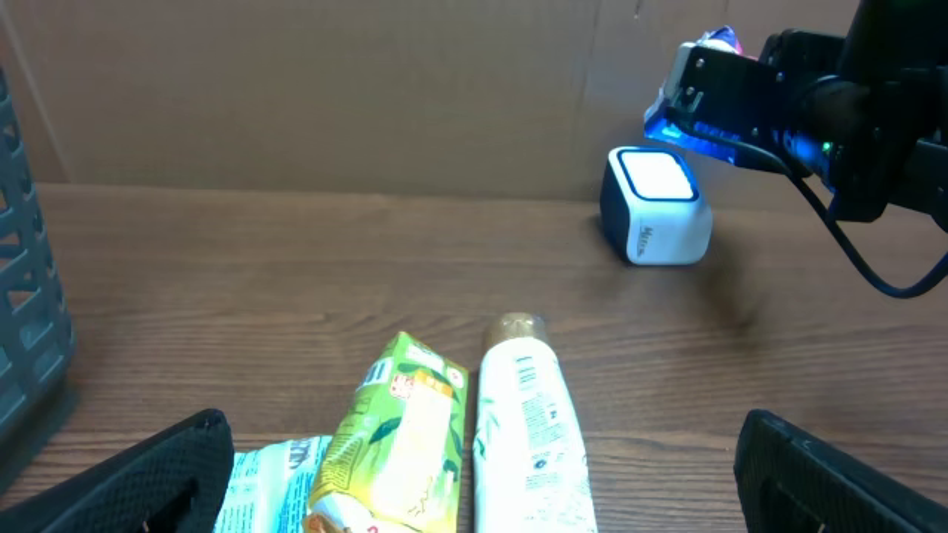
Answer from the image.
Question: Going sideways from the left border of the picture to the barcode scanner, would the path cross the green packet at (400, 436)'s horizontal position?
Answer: yes

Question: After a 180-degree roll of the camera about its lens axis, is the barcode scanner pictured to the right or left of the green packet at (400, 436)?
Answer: left

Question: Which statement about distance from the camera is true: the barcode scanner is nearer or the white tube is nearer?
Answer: the white tube is nearer

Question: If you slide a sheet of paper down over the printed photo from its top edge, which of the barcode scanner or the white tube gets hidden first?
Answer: the barcode scanner

